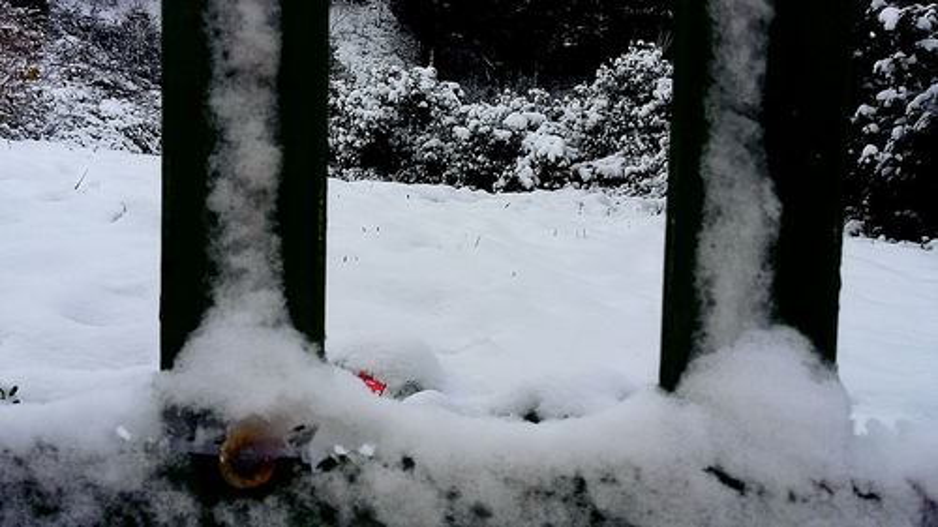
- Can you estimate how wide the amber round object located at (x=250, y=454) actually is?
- 0.020 m
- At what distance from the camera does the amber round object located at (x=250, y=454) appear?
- 0.425 m
